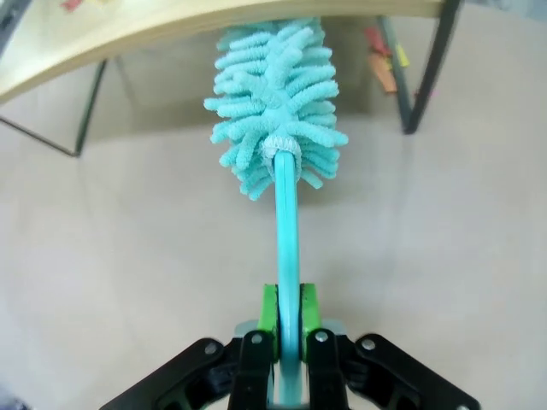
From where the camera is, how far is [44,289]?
0.37m

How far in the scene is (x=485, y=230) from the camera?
215mm

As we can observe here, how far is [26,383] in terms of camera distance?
36.9 cm

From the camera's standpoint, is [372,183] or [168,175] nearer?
[372,183]

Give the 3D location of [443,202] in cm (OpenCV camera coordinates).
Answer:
(15.0, -0.9, 23.2)

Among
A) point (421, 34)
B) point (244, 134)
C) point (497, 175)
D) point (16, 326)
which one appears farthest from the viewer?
point (16, 326)

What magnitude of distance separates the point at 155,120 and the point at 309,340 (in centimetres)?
32.9

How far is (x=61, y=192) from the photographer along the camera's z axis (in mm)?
388

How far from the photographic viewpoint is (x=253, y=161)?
0.16 metres

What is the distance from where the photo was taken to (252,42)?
15.4cm

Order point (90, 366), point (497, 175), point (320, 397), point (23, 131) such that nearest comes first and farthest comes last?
point (320, 397) → point (497, 175) → point (90, 366) → point (23, 131)

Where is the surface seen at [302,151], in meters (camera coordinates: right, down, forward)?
(0.020, -0.033, 0.162)

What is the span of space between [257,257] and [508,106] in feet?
0.93

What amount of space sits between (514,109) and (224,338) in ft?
1.17

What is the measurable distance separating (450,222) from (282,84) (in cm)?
18.2

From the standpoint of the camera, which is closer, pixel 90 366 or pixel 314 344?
pixel 314 344

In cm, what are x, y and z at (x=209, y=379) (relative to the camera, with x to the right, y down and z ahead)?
(-1.8, 5.4, 9.0)

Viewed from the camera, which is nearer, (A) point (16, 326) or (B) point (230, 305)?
(B) point (230, 305)

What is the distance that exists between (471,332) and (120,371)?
14.36 inches

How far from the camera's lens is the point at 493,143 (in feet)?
0.73

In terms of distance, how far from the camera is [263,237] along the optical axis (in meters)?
0.28

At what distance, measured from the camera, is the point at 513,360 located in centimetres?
18.4

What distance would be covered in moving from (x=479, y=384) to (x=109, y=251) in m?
0.41
